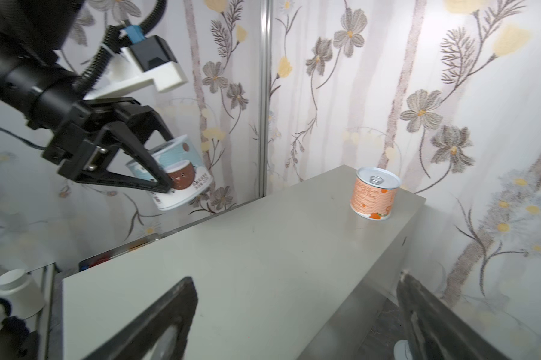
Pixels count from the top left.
The left/right gap between the gripper fingers and the light-blue tin at column 184, row 174 measures 0.133 m left.
The forward distance from the fingertips along the approach axis to the light-blue tin at column 184, row 174 is 0.160 m.
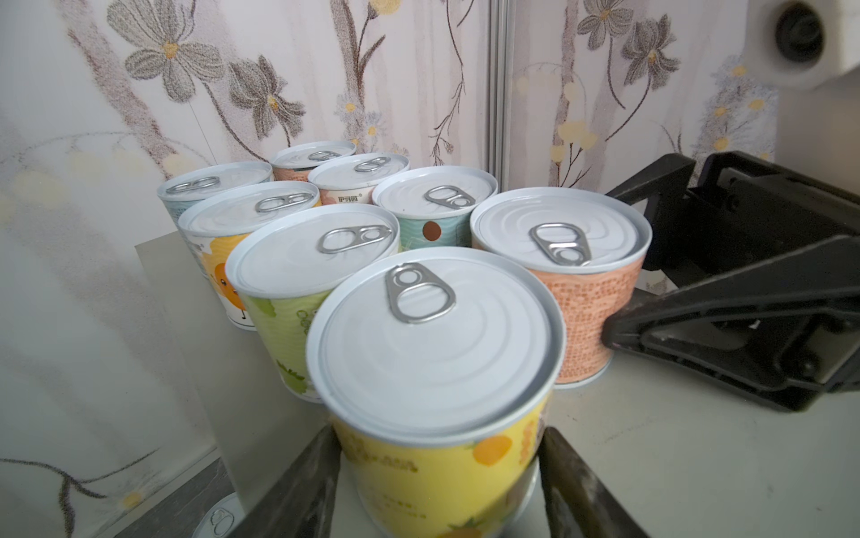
The left/right gap between the gripper fingers and the yellow-labelled tin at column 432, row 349 measures 0.001 m left.
The forward distance from the fingertips along the approach axis to the tin lid is 0.135 m.
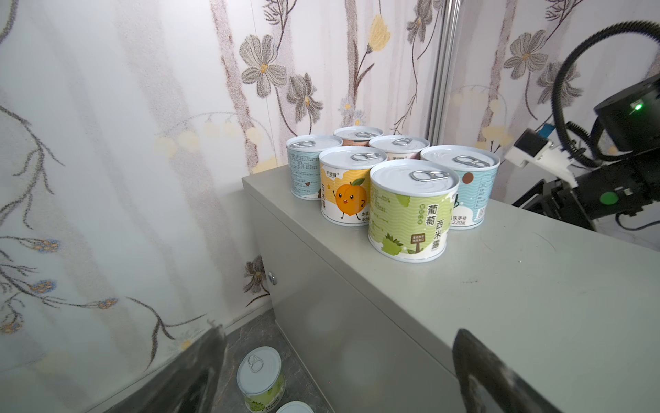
The left/right gap between the gripper fingers and the green grape tin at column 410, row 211 measures 0.059 m right.
The forward distance from the fingertips along the approach axis to the green grape tin is 0.095 m.
